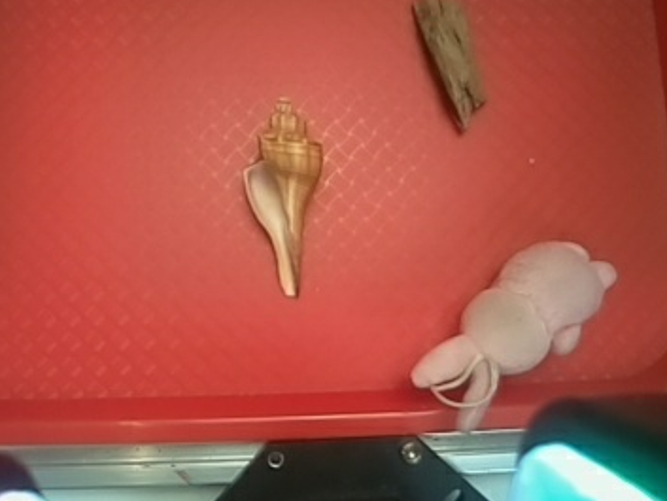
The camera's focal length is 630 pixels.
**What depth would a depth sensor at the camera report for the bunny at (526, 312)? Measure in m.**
Close to 0.256 m.

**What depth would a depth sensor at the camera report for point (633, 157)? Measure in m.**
Close to 0.304 m.

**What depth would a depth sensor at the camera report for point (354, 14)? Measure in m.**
Close to 0.299 m.

